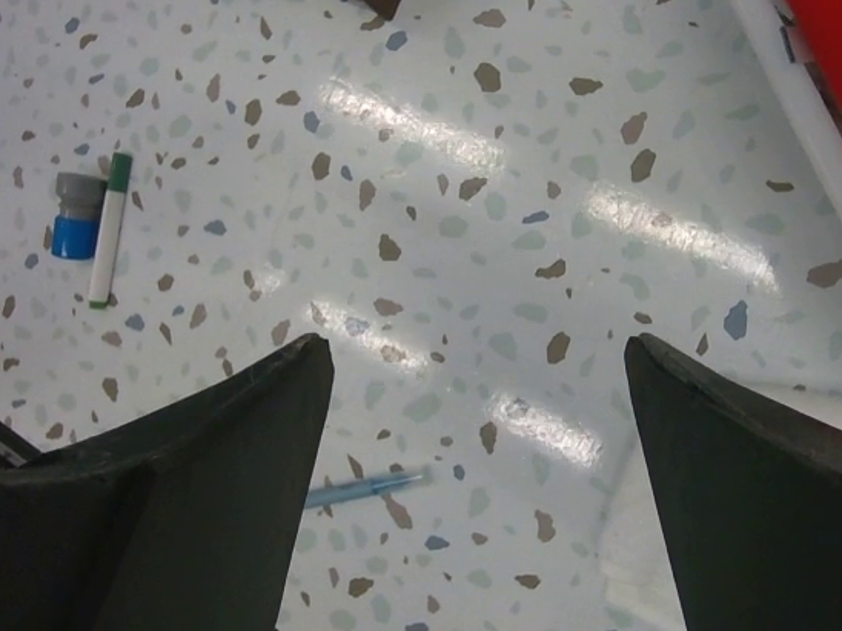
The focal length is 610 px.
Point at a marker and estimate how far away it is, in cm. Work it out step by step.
Position in the image: (109, 227)
Endpoints: (97, 307), (122, 154)
Apparent size = sqrt((122 - 97)^2 + (307 - 154)^2) = 155 px
Actual size ≈ 12.0 cm
Depth = focal length * actual size / apparent size = 610 * 12.0 / 155 = 47.2 cm
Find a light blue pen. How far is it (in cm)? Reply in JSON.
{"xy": [338, 493], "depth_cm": 40.0}
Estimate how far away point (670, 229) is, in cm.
34.9
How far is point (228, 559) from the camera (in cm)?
9.0
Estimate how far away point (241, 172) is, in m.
0.44
